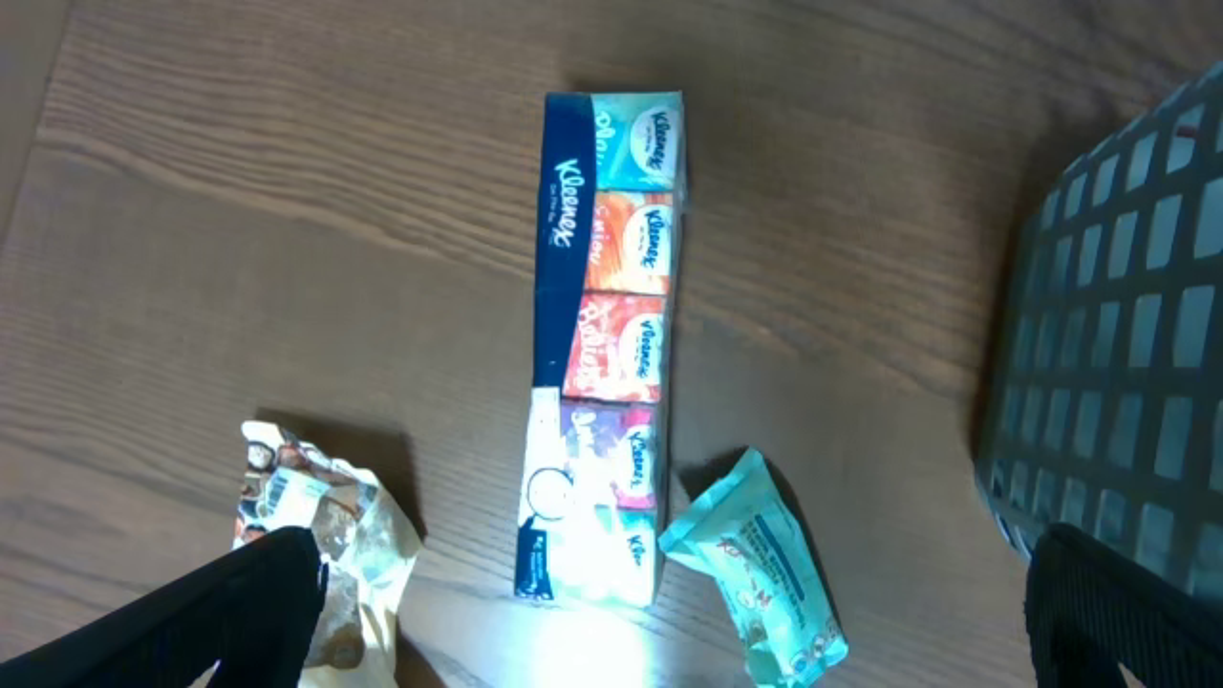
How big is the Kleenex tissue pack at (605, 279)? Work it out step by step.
Real span ≈ 26.2 cm
Opposite edges: (586, 598), (617, 94)
Span in the image = √((617 − 586)² + (598 − 94)²) = 505 px
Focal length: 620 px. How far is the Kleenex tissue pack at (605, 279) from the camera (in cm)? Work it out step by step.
Depth = focal length × real span ÷ span in the image = 620 × 26.2 ÷ 505 = 32.2 cm
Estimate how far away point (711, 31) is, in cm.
37.8
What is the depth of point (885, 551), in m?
0.363
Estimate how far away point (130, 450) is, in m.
0.400
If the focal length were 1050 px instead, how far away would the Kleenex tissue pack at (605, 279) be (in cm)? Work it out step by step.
Depth = focal length × real span ÷ span in the image = 1050 × 26.2 ÷ 505 = 54.5 cm
